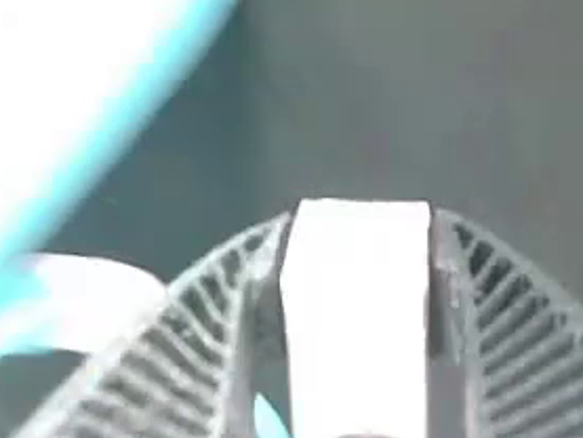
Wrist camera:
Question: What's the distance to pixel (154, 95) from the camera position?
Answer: 27.3 centimetres.

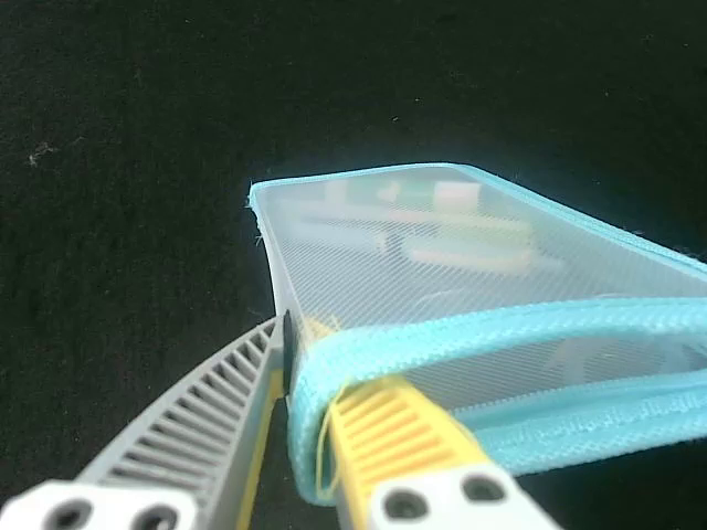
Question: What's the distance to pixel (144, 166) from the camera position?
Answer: 34.0 centimetres.

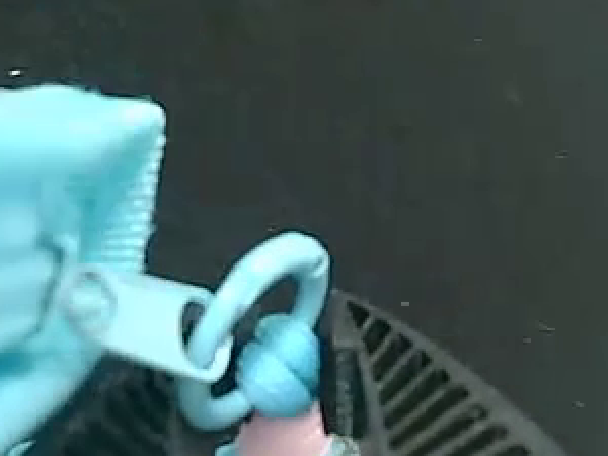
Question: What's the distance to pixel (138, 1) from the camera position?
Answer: 21.6 centimetres.

